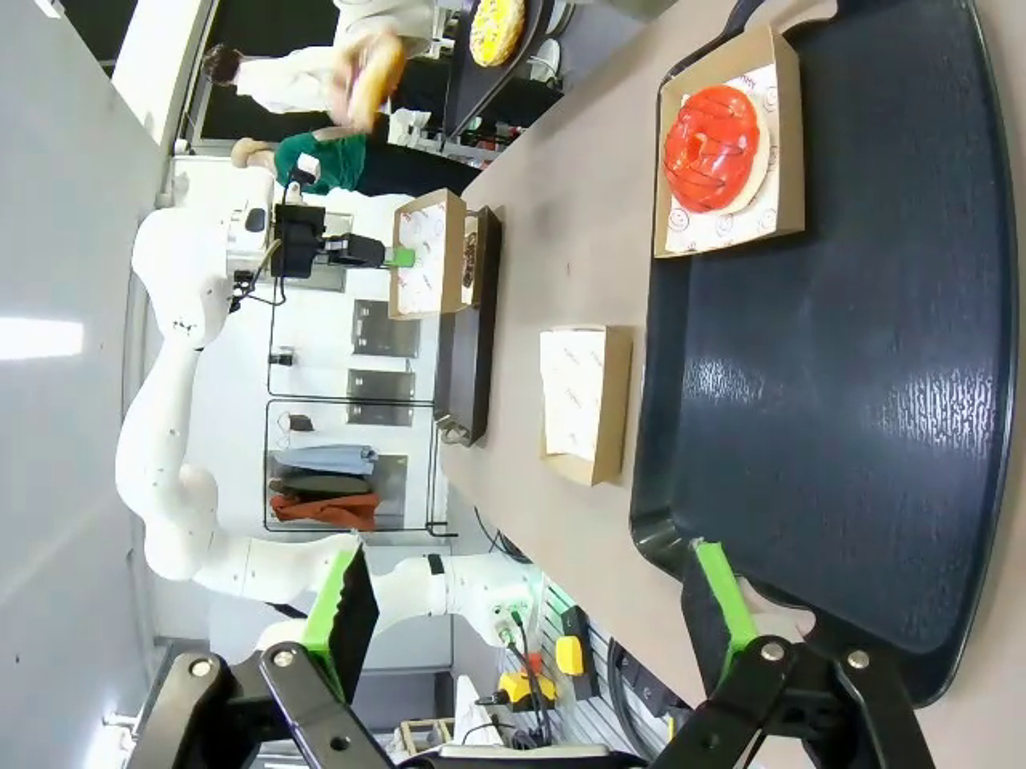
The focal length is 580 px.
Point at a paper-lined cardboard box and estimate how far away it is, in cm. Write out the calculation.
Pixel: (585, 359)
Endpoints: (585, 326), (585, 484)
Apparent span = 484 - 326 = 158 px
Real span ~ 14.9 cm
Depth = focal length * real span / apparent span = 580 * 14.9 / 158 = 54.7 cm
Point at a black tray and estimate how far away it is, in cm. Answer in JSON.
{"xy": [831, 364], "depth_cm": 28.9}
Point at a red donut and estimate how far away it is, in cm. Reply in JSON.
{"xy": [710, 148], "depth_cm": 34.0}
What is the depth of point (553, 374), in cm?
59.9
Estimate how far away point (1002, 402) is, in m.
0.189
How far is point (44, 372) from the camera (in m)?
2.057
